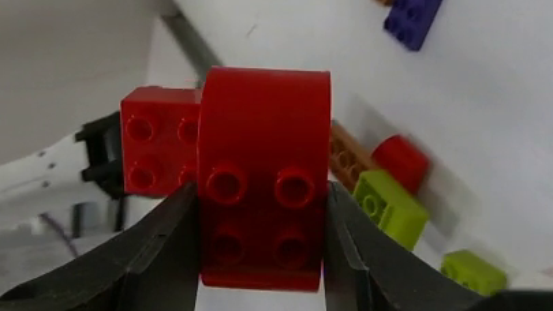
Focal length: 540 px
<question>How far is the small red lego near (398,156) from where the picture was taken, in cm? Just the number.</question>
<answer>35.2</answer>
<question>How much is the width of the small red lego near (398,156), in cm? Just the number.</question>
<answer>2.5</answer>
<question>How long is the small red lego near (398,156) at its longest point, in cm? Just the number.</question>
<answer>3.5</answer>
